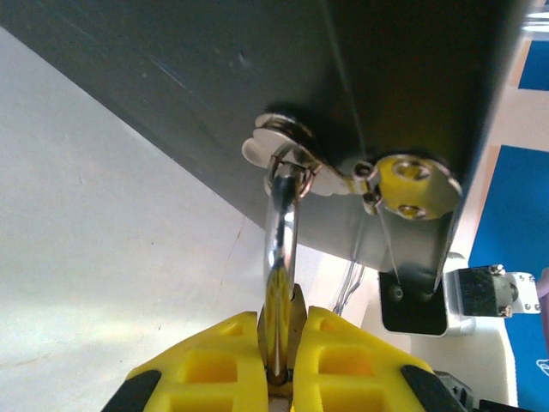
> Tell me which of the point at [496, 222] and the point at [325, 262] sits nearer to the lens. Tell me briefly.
Looks like the point at [325, 262].
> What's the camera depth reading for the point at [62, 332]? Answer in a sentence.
I'd estimate 9 centimeters.
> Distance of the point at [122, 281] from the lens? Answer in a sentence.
I'd say 11 centimeters.
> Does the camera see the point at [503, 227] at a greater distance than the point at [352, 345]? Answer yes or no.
Yes.
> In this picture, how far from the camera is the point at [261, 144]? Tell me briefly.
6 centimeters from the camera.
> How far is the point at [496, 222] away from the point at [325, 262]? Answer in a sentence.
The distance is about 44 centimeters.
